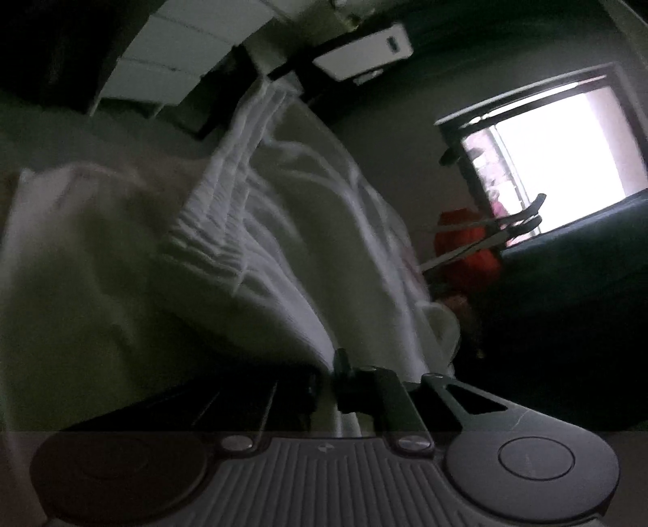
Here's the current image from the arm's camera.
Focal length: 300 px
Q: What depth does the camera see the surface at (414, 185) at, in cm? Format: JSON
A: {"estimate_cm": 156}
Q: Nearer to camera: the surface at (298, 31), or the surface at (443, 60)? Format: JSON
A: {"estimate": "surface at (298, 31)"}
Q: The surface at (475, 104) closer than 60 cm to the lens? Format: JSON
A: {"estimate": false}
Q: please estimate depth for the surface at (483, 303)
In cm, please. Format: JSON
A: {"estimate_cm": 141}
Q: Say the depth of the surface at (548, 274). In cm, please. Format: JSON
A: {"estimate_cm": 124}
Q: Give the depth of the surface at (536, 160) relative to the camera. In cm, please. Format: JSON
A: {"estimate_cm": 135}
